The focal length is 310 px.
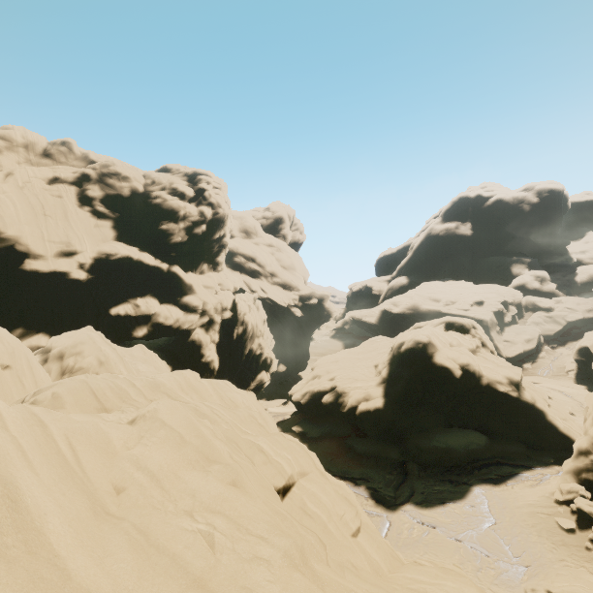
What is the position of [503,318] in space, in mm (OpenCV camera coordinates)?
(41711, 4431, 61738)

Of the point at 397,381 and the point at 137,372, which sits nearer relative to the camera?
the point at 137,372

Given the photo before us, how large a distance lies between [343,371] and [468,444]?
14.4 meters

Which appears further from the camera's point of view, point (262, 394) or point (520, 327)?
point (520, 327)

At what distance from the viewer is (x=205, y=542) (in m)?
4.79

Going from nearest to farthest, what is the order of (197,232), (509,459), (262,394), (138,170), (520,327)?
(509,459) → (197,232) → (138,170) → (262,394) → (520,327)

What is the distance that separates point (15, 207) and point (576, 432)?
58774mm

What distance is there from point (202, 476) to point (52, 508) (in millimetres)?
2768

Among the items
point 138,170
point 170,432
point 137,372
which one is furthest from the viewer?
point 138,170

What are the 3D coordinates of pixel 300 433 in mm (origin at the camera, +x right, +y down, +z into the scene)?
(526, 15541, 35031)

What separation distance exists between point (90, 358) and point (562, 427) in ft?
130

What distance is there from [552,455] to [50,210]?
183 feet

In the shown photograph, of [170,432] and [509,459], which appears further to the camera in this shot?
[509,459]

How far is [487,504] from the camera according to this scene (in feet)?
71.7

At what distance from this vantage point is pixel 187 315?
3834 centimetres

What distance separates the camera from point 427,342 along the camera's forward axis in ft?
97.0

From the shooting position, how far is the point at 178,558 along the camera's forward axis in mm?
4354

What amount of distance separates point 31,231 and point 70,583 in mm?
37772

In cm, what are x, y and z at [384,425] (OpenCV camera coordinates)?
(837, 1232, 2930)

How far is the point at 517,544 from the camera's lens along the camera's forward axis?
1837 centimetres

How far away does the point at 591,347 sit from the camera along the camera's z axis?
147 feet

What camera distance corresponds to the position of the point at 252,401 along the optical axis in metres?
23.3

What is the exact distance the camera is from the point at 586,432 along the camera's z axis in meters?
21.8
